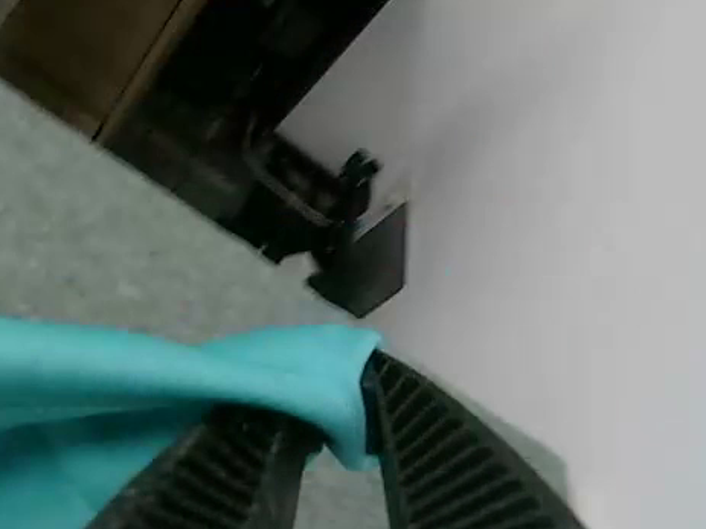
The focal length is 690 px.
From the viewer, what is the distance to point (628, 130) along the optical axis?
841mm

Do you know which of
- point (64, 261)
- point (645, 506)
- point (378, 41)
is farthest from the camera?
point (378, 41)

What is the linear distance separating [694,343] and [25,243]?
0.571m

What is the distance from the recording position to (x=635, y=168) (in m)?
0.808

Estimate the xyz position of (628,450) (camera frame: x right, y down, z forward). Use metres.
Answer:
(0.262, 0.176, 0.648)

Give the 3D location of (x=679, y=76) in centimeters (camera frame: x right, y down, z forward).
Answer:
(38.0, -21.8, 81.2)

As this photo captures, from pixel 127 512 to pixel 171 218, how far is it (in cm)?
50.6

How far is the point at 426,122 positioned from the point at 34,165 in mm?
876

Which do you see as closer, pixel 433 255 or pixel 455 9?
pixel 433 255

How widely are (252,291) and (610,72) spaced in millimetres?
606

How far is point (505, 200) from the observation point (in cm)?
99.2

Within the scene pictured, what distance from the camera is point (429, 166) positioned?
1217mm

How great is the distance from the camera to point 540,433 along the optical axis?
2.476ft

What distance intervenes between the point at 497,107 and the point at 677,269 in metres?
0.493

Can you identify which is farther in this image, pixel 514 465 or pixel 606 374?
pixel 606 374

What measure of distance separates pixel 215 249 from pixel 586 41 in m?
0.672

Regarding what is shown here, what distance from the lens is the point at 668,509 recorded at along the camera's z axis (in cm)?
58.3

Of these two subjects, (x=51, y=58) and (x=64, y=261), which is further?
(x=51, y=58)

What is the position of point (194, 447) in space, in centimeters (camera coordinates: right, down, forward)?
(-2.4, 2.8, 10.4)

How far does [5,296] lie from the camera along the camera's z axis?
0.438 m

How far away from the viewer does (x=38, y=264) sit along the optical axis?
0.468 m

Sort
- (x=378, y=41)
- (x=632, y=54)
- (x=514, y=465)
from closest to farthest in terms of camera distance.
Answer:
(x=514, y=465)
(x=632, y=54)
(x=378, y=41)

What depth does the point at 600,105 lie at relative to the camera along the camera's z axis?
0.907 meters
